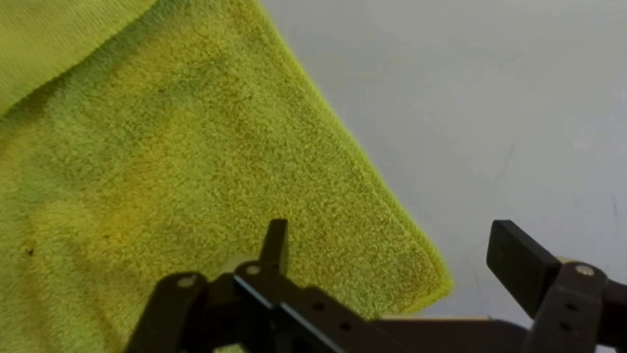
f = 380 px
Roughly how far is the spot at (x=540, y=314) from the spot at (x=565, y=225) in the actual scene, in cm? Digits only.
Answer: 12.1
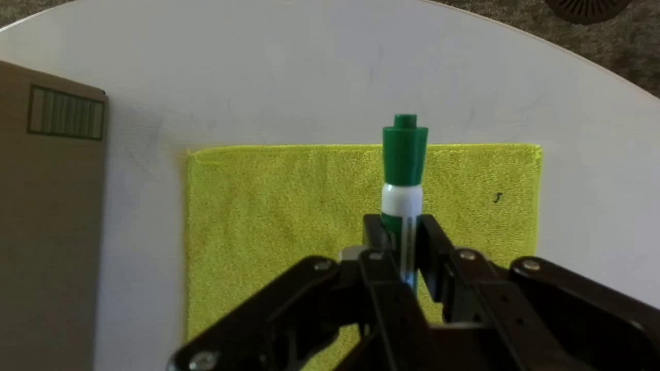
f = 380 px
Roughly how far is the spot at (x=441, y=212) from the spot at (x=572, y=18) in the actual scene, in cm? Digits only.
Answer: 98.5
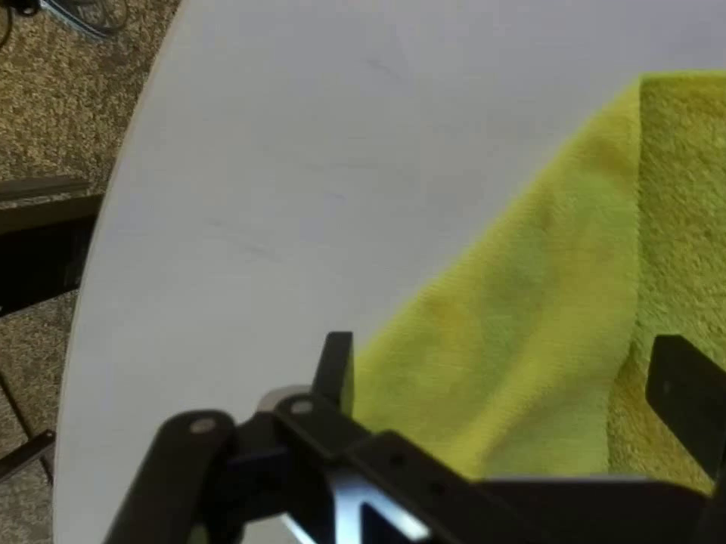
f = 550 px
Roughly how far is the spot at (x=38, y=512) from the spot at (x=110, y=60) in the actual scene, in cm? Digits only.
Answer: 109.2
